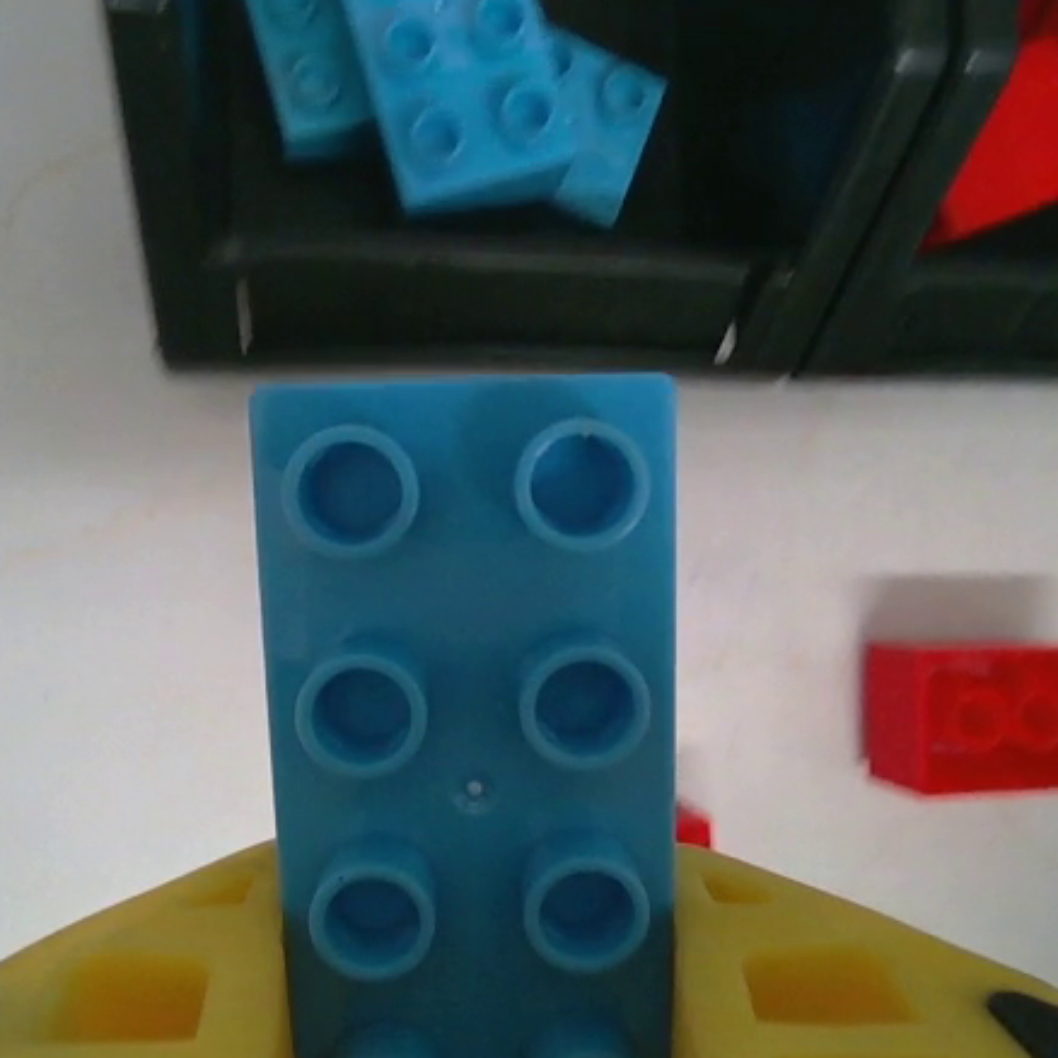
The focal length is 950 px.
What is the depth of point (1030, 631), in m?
0.231
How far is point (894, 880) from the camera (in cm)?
22.3
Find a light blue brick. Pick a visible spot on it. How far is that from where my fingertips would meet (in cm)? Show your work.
Where the fingertips would meet: pixel (485, 900), depth ≈ 9.4 cm
Light blue brick: pixel (450, 39), depth ≈ 16.1 cm
Ahead = object depth - fingertip depth = 16.1 - 9.4 = 6.7 cm
Right of the fingertips ≈ -0.5 cm
Down from the fingertips ≈ -12.1 cm
Total distance = √(ahead² + right² + down²) = √(6.7² + (-0.5)² + (-12.1)²) = 13.8 cm
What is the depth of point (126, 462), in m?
0.193
